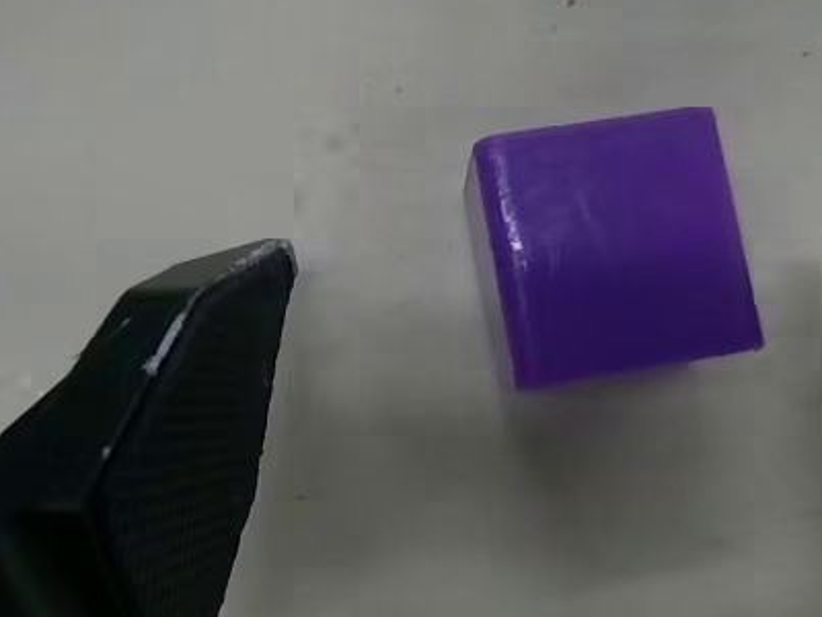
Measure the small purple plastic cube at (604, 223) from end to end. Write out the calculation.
Physical size ≈ 2.9 cm
Endpoints: (584, 121), (634, 375)
Size in pixels = √((634 - 584)² + (375 - 121)²) = 259 px
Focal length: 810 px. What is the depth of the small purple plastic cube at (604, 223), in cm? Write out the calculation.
Distance = focal length · physical size / size in pixels = 810 · 2.9 / 259 = 9.1 cm
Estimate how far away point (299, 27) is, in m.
0.12
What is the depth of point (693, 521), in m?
0.10
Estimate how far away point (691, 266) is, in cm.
8.9
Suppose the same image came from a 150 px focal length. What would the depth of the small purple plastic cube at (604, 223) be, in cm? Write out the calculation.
Distance = focal length · physical size / size in pixels = 150 · 2.9 / 259 = 1.7 cm
